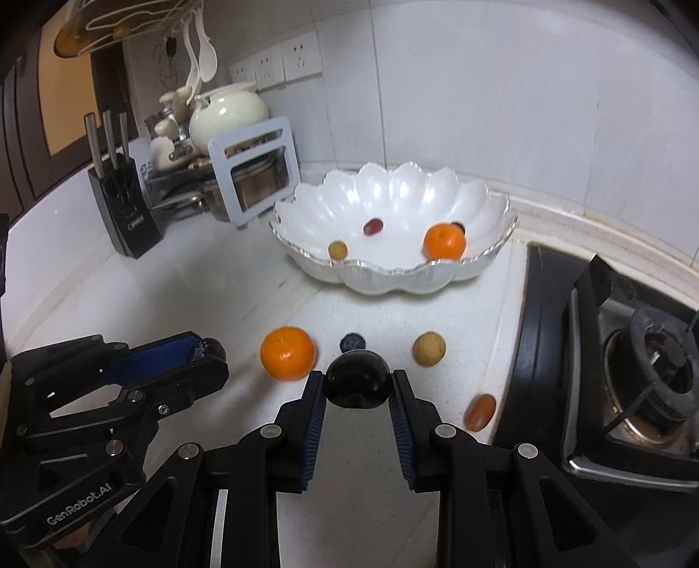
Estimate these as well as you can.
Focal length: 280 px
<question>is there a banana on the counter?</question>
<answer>No, there's no banana on the counter.</answer>
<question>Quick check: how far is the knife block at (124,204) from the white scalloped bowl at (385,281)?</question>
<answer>Roughly 55.0 centimetres</answer>
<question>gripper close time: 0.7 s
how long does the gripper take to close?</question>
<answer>The gripper takes 0.7 s to close.</answer>
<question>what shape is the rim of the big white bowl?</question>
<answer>It's scalloped, like flower petals.</answer>
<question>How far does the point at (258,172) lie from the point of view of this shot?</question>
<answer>Roughly 46.8 centimetres</answer>
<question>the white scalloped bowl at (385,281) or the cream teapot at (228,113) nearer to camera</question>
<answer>The white scalloped bowl</answer>
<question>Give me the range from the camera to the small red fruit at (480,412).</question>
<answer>Roughly 16.2 centimetres</answer>
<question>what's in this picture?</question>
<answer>A black gripper holds a dark round object over a kitchen counter with some fruit, a white scalloped bowl, a knife block and a gas stove.</answer>
